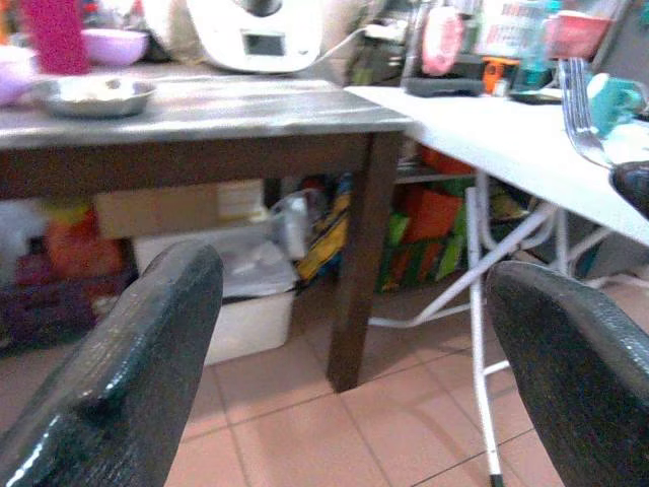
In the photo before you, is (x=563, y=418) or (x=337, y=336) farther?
(x=337, y=336)

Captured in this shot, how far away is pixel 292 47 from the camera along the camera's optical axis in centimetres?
94.6

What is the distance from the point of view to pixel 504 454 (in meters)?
0.946

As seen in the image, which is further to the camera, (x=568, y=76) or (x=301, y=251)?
(x=301, y=251)

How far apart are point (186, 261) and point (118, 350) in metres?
0.027

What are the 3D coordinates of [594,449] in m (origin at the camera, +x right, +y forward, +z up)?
(0.043, 0.065, -0.034)

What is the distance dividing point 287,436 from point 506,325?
3.167ft

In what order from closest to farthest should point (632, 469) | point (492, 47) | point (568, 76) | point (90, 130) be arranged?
1. point (632, 469)
2. point (90, 130)
3. point (568, 76)
4. point (492, 47)

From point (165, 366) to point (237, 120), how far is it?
571 millimetres

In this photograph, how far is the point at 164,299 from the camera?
0.071 meters

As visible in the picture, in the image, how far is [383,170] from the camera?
0.757 metres

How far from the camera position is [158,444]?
0.068 m

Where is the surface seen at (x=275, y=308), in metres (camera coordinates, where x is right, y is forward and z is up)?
(-0.136, 1.063, -0.178)

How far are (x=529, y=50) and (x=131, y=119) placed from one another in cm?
103.6

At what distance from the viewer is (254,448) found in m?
0.912

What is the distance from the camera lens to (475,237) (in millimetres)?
942

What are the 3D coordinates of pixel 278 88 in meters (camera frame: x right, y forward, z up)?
(-0.101, 0.836, 0.309)

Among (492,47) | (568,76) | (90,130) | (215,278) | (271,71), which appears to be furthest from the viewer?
(492,47)

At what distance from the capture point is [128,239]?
1101mm

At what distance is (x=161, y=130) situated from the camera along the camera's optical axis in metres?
0.531

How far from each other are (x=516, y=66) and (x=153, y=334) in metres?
1.296

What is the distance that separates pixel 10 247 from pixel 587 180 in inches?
50.12

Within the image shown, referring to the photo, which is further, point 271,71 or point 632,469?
point 271,71
